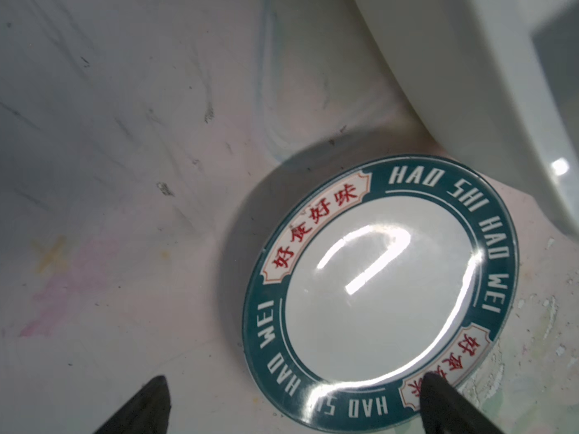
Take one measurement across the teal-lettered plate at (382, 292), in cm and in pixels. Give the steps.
Real size: about 18.2 cm
Edges: (257, 384), (501, 199)
Size in pixels = sqrt((501 - 257)^2 + (384 - 199)^2) = 306 px
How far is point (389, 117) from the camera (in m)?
0.154
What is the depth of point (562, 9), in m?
0.152
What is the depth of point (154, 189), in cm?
14.2
